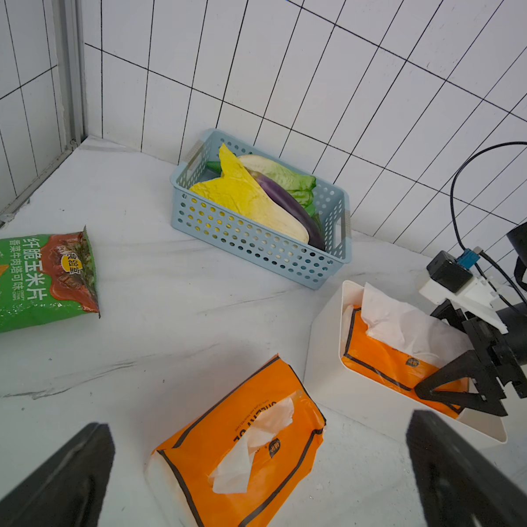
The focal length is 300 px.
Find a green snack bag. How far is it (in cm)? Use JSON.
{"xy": [13, 282], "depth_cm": 30.3}
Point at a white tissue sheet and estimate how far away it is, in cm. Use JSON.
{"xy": [408, 330], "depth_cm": 34.3}
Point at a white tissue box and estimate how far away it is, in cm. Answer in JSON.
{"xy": [338, 387], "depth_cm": 33.7}
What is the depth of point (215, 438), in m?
0.24
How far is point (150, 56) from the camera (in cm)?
48.7
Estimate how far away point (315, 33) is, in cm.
45.9
